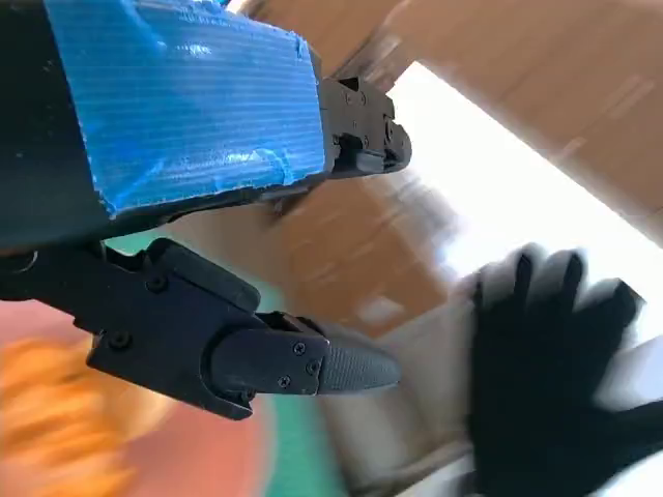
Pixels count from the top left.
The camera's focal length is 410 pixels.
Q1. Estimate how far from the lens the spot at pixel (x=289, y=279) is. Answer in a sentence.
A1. It's about 8.1 ft away.

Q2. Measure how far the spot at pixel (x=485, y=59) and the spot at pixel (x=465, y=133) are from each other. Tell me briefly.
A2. 1.4 ft

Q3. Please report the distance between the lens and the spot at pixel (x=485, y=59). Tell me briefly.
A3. Somewhere near 7.7 ft.

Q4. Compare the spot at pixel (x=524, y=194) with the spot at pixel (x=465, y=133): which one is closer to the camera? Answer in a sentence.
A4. The nearer one is the spot at pixel (x=524, y=194).

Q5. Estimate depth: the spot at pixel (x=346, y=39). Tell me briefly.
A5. 10.4 ft or so.

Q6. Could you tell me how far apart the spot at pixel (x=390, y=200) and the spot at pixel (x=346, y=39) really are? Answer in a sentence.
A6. That's roughly 5.4 ft.

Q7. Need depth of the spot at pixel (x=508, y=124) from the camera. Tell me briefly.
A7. 6.9 ft.

